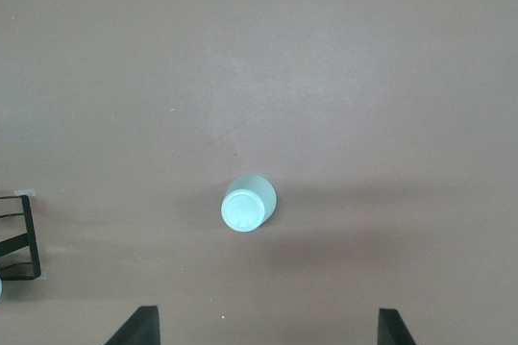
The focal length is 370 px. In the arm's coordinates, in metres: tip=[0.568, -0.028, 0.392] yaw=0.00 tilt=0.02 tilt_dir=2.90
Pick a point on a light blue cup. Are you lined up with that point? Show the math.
Light blue cup: pixel (249, 204)
Where the gripper would land: (293, 193)
Error right in the image ≈ -0.054 m
Error up in the image ≈ -0.002 m
Image right, in the arm's axes = (cos(yaw), sin(yaw)) = (cos(0.00), sin(0.00)) = (1.000, 0.000)
Image up, in the arm's axes = (-sin(yaw), cos(yaw)) = (0.000, 1.000)
Move = error right * image right + error up * image up = -0.054 * (1.000, 0.000) + (-0.002) * (0.000, 1.000) = (-0.054, -0.002) m
New position = tip + move = (0.568, -0.028) + (-0.054, -0.002) = (0.514, -0.030) m
Length of the move = sqrt((-0.054)^2 + (-0.002)^2) = 0.054 m
Lined up (within 0.02 m)? 0.054 >= 0.02, so no
